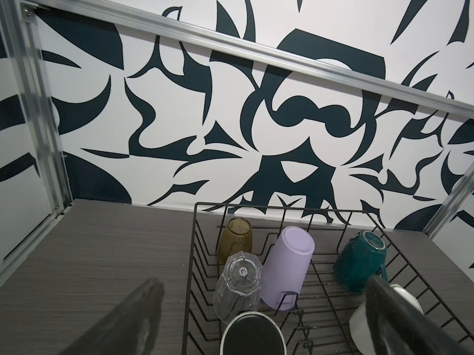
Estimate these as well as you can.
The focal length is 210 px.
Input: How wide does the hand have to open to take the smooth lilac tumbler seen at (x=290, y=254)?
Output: 0.072 metres
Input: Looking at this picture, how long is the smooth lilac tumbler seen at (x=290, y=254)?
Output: 0.150 metres
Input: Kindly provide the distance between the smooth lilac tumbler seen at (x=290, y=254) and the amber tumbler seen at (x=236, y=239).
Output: 0.118 metres
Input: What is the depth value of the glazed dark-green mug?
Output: 0.438 metres
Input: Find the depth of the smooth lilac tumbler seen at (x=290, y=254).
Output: 0.347 metres
